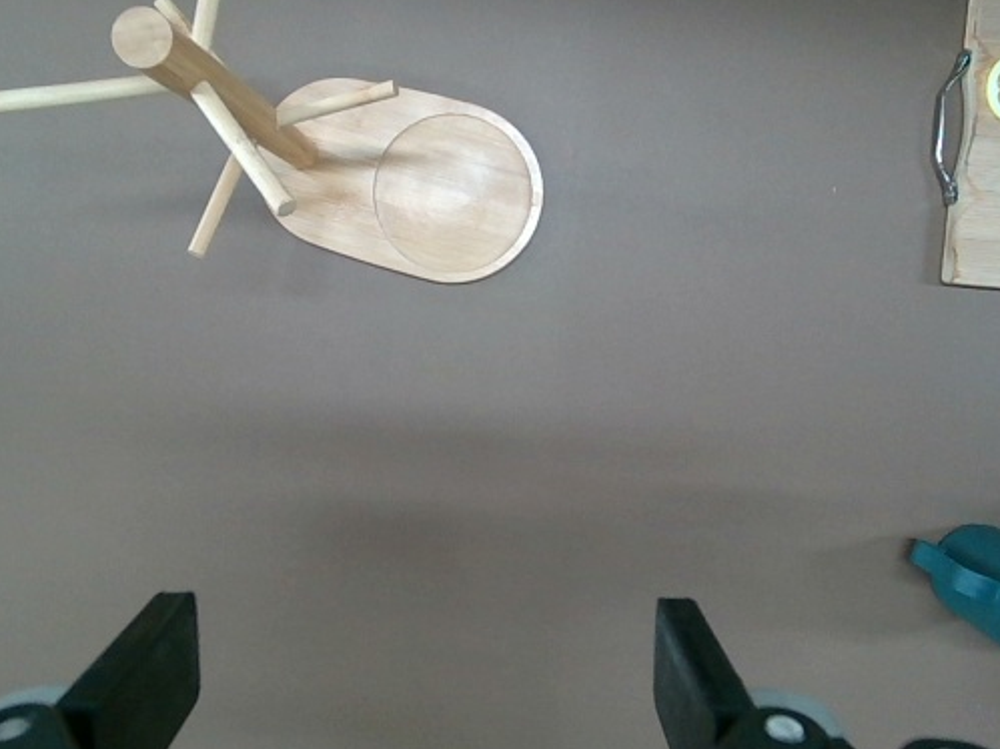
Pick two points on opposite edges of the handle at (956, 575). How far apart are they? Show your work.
Physical size: about 6.7 cm
Opposite edges: (911, 548), (992, 597)
Size in pixels = sqrt((992 - 911)^2 + (597 - 548)^2) = 95 px
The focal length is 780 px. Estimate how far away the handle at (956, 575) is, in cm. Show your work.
Distance = focal length * physical size / size in pixels = 780 * 6.7 / 95 = 55.0 cm
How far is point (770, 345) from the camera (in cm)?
60.3
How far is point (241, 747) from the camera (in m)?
0.613
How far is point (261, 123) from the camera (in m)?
0.443
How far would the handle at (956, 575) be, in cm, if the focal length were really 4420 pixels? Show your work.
Distance = focal length * physical size / size in pixels = 4420 * 6.7 / 95 = 311.7 cm
